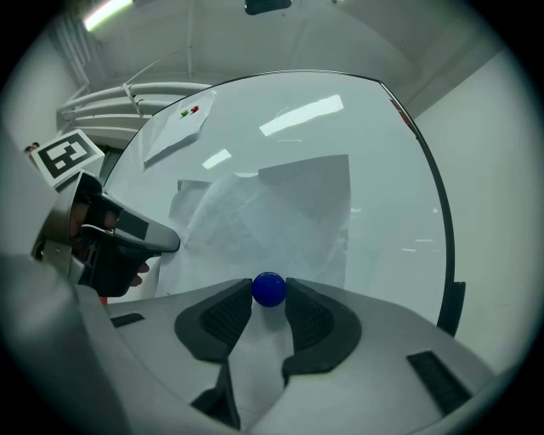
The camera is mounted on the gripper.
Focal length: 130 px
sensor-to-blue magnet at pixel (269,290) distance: 0.098 m
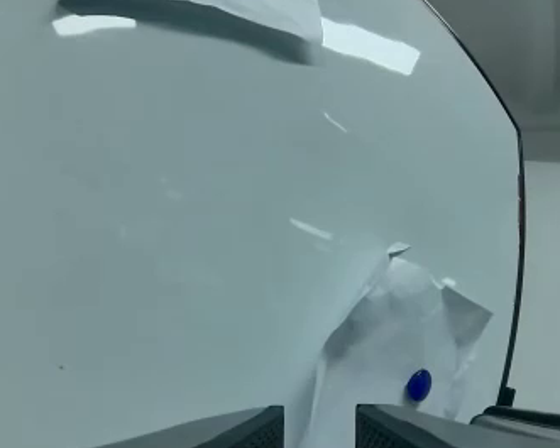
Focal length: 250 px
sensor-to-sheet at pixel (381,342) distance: 0.162 m
